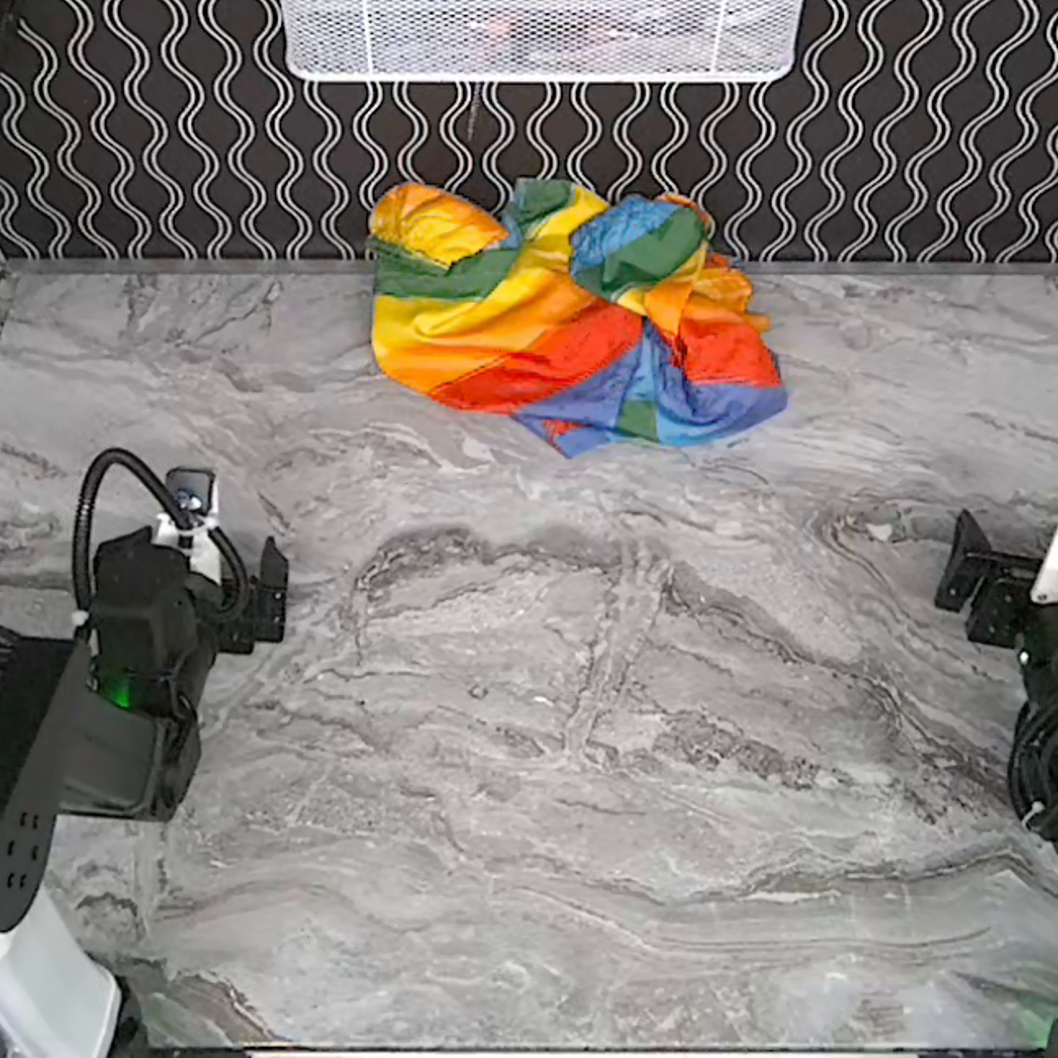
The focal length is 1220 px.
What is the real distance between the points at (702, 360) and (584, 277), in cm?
14.8
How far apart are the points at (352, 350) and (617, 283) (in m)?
0.257
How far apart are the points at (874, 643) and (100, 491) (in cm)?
60.5
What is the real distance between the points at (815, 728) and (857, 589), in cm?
13.2
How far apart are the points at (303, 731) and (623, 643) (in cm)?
25.8
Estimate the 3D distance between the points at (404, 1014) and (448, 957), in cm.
4.5
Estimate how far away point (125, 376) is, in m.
1.139
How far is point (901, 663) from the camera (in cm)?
95.5
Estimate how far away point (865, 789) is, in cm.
89.4
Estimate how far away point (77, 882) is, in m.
0.852
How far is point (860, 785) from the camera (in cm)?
89.4
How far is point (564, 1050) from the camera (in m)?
0.791
